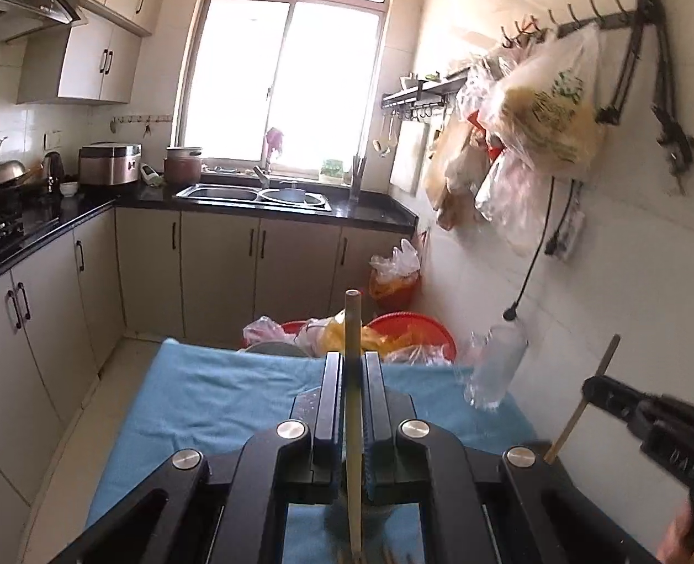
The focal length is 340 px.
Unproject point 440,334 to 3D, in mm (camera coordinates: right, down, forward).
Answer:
(296, 167, 1038)

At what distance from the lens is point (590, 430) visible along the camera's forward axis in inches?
19.64

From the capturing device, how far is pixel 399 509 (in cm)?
37.5

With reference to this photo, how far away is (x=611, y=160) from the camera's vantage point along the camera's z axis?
49.8 cm

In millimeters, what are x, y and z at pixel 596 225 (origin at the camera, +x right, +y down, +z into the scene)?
(510, -113, 553)

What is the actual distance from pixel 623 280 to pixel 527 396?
0.373 metres

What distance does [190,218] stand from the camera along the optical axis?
4.536 feet

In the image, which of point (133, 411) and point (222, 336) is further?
point (222, 336)

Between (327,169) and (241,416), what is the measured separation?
1717 millimetres

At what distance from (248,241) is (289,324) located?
57.4 centimetres

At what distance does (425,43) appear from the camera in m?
1.498

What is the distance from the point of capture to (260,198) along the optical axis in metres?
1.564

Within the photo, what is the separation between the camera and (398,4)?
1.519 m

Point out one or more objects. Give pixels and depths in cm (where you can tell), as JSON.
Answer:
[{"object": "blue tablecloth", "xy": [201, 404], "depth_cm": 48.1}, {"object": "pale chopstick", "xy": [353, 404]}]

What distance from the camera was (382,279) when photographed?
139.4cm

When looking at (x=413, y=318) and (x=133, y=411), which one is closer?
(x=133, y=411)

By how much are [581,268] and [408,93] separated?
1137 millimetres
